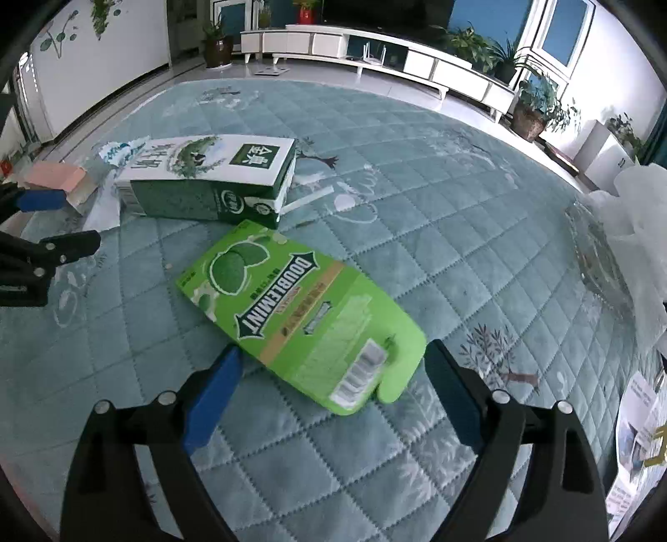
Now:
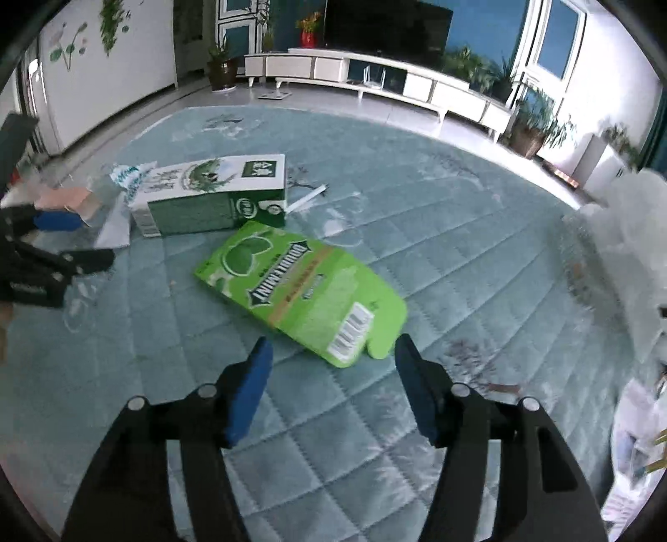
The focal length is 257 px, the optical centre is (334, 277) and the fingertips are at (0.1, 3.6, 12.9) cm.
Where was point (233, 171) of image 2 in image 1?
[223, 154]
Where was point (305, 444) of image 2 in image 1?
[322, 444]
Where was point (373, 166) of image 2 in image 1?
[382, 139]
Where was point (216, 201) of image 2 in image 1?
[197, 190]
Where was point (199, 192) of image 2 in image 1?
[180, 176]
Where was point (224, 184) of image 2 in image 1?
[207, 170]
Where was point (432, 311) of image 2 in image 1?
[453, 295]
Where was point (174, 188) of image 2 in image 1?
[159, 167]
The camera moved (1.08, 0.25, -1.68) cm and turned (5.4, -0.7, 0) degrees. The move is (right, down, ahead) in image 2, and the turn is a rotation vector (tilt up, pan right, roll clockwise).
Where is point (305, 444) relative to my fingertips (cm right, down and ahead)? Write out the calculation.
Same point in image 1: (322, 444)
Lens distortion: large, but it has little effect on this depth
Without the rotation = (322, 444) rotated by (-5.4, 0.7, 0) degrees = (324, 481)
Parallax in y = 481 − 444 = 37 px
Pixels from centre = 481 − 277 = 204 px
Depth = (focal length × move down − pixels from centre × move ahead) / parallax = (257 × 0.25 − 204 × (-1.68)) / 37 = (64.25 − (-342.72)) / 37 = 406.97 / 37 = 11.0 cm
Right of the camera ≈ -1.5 cm
Down from the camera ≈ 8.5 cm
From the fingertips = (right, down, depth) − fingertips = (-1.5, 8.5, 11.0) − (0.1, 3.6, 12.9) = (-1.6, 4.9, -1.9) cm
If I closed now, would that point be between the fingertips? no
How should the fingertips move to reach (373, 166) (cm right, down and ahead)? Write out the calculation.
Same point in image 1: (382, 139)
Lens distortion: too large to triangulate
Depth by eye ≈ 27.3 cm
Right of the camera ≈ 4.5 cm
Down from the camera ≈ -12.8 cm
From the fingertips = (right, down, depth) − fingertips = (4.5, -12.8, 27.3) − (0.1, 3.6, 12.9) = (4.4, -16.4, 14.4) cm
If I closed now, would that point be between the fingertips? no
